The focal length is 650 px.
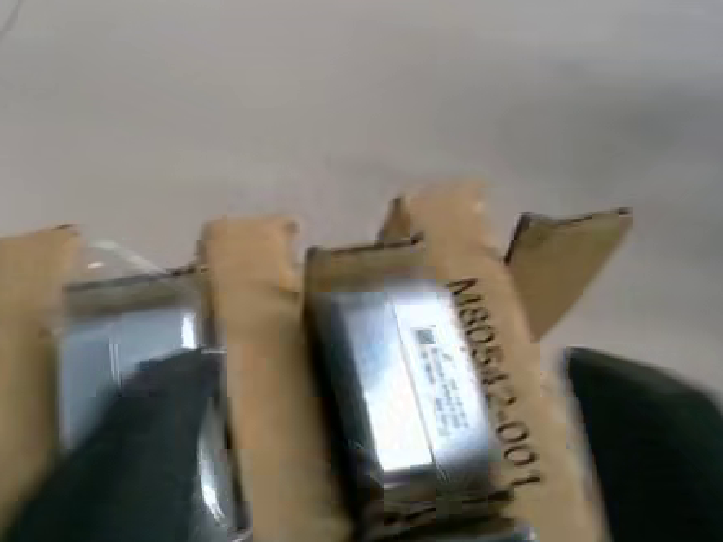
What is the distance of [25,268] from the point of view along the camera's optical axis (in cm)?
12.2

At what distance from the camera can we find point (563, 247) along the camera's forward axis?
0.134m

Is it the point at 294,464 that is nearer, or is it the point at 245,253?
the point at 294,464

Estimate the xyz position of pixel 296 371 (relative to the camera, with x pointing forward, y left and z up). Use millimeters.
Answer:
(119, 12, -19)

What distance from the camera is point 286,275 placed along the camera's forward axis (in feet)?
0.420

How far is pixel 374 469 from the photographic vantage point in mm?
104

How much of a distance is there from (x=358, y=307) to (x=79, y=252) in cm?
5.7

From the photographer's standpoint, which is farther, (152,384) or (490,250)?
(490,250)

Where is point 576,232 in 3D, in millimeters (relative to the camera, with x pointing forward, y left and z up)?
(132, -43, 7)

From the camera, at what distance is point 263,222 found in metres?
0.135

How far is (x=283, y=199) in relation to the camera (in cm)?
18.2

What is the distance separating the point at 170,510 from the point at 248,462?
0.027m

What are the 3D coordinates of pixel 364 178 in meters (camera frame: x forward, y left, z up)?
(0.189, -0.001, 0.026)

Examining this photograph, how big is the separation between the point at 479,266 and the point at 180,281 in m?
0.059

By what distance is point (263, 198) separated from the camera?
181mm

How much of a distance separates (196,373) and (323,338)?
0.026m

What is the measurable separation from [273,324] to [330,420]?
2.2cm

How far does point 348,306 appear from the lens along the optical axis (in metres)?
0.119

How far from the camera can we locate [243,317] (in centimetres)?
12.3

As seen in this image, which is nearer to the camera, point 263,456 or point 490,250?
point 263,456

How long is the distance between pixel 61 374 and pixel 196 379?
0.079ft
